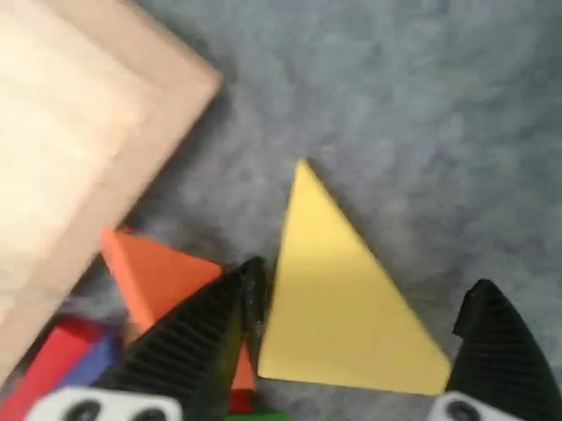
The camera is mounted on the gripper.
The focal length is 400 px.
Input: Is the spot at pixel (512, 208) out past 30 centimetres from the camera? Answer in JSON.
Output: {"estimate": false}
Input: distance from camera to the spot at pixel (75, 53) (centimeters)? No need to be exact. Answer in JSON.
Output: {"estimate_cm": 9}
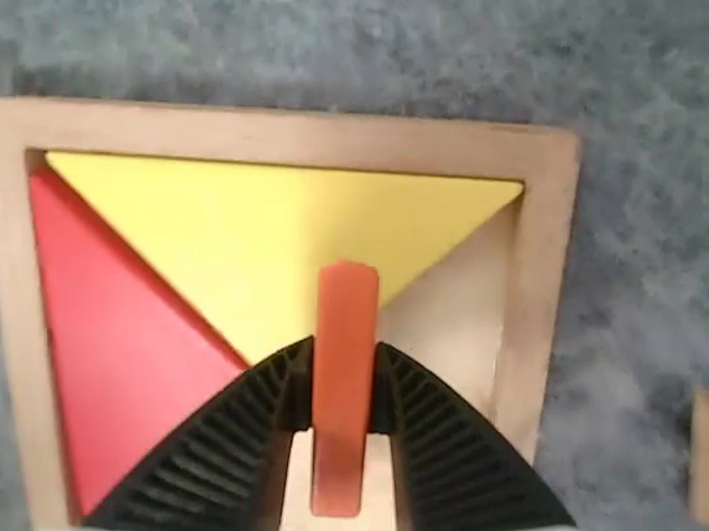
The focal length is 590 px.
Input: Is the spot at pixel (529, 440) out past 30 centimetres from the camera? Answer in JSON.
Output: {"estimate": false}
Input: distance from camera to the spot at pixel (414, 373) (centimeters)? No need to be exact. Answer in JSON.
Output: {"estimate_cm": 12}
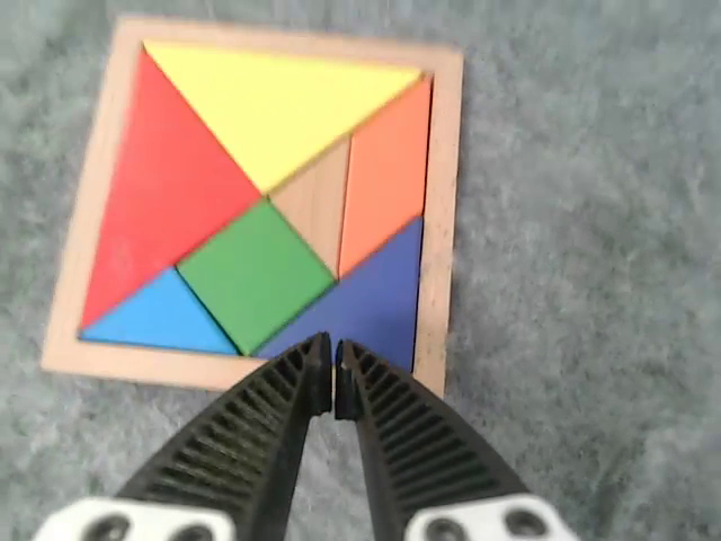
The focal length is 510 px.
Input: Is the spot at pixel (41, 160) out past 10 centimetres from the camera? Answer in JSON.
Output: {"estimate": true}
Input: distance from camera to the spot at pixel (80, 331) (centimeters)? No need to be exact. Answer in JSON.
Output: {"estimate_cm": 16}
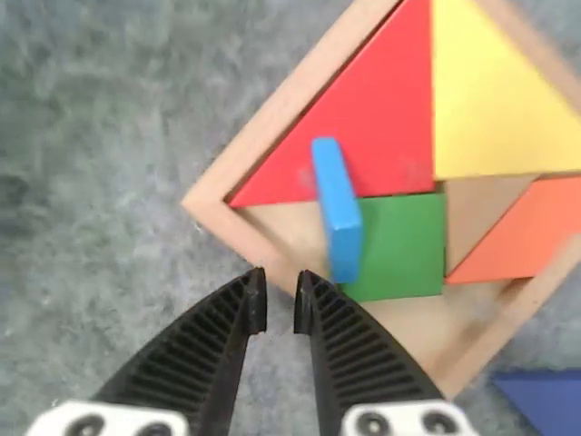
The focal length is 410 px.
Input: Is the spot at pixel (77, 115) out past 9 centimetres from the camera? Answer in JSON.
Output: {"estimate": true}
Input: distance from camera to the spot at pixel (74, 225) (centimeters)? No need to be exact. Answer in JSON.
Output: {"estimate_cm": 14}
